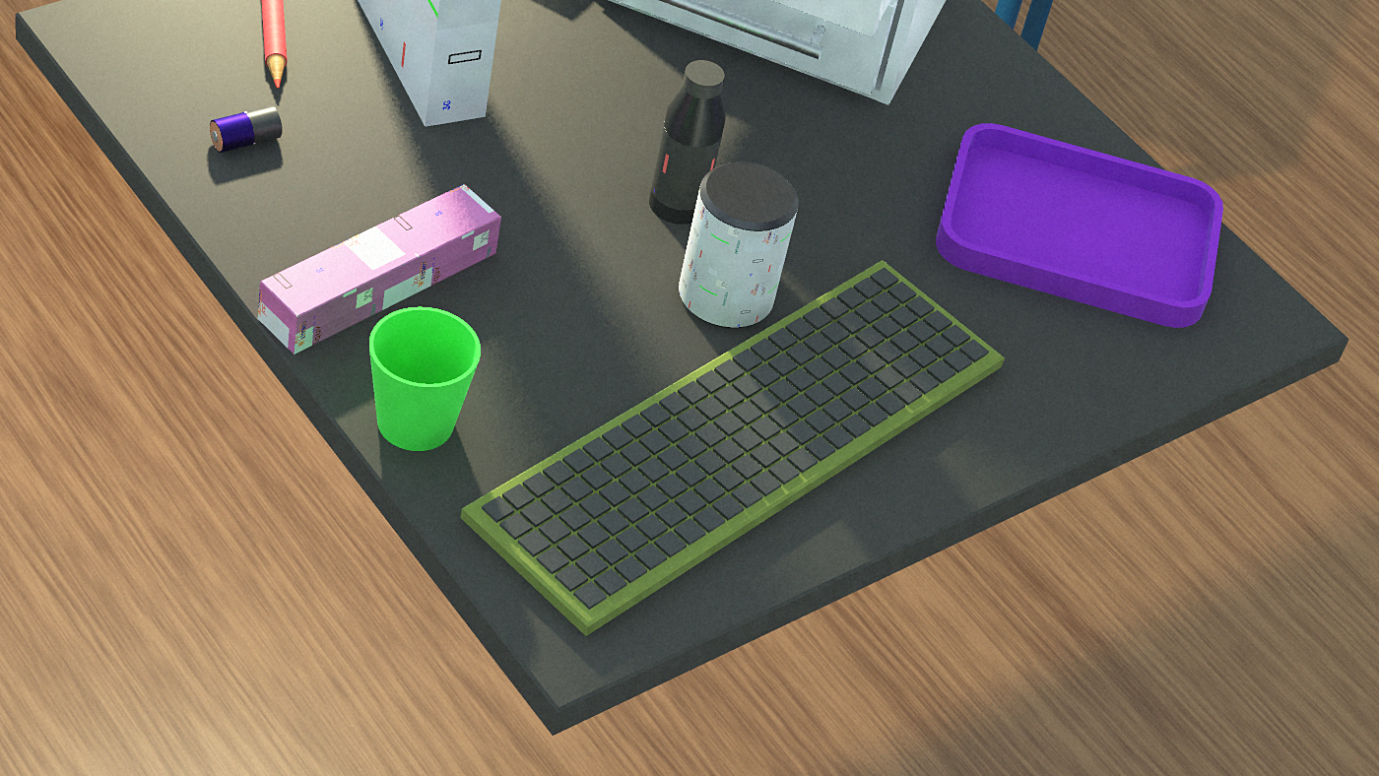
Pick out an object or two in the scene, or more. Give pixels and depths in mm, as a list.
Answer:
- battery [245, 128]: 2090 mm
- can [738, 244]: 1988 mm

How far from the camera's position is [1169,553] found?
3178 mm

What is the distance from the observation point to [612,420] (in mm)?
1952

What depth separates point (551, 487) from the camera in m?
1.892

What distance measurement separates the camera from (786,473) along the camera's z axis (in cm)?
193.7

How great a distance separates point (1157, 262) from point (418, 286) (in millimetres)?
602

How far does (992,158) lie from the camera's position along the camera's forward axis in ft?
7.343

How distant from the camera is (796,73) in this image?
2.279 m

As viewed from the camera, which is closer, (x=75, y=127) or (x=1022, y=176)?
(x=1022, y=176)

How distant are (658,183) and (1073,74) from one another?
5.849 feet

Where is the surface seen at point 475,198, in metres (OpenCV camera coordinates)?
(-0.162, -0.144, 2.051)

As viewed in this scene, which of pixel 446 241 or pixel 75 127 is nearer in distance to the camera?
pixel 446 241

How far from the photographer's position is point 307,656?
113.27 inches

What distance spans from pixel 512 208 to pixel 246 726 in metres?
0.908

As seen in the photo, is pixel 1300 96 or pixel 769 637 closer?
pixel 769 637

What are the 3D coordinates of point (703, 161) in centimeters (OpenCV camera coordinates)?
(1.1, -17.5, 208.2)

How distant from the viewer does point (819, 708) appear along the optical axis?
293.7cm

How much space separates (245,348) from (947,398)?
1.347 metres
